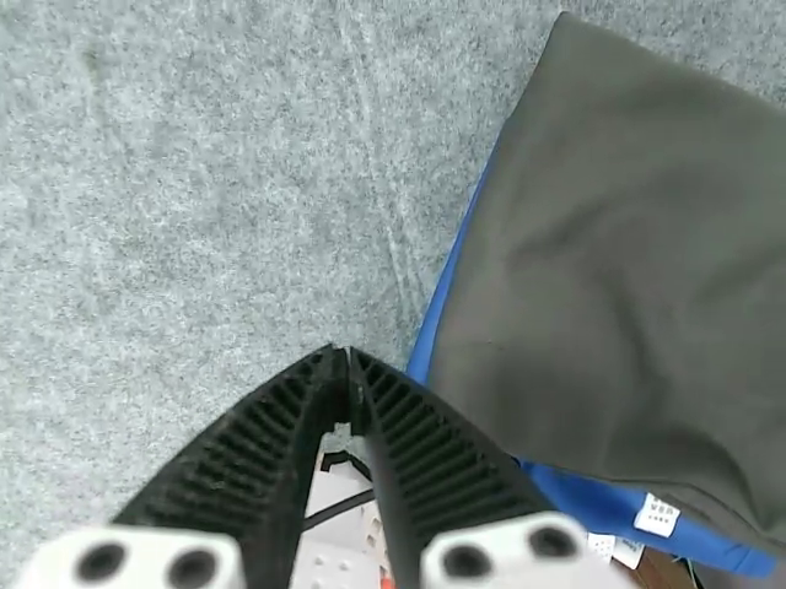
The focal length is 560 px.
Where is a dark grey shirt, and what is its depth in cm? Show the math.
Location: (614, 271)
Edge pixels: (591, 474), (739, 90)
Size in the image = sqrt((739 - 591)**2 + (474 - 90)**2) = 412 px
Physical size ~ 13.9 cm
Depth = focal length * physical size / size in the image = 560 * 13.9 / 412 = 18.9 cm
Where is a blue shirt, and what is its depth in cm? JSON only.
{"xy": [590, 492], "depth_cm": 21.9}
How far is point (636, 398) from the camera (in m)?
0.193
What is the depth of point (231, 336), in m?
0.245
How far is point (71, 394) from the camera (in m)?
0.252
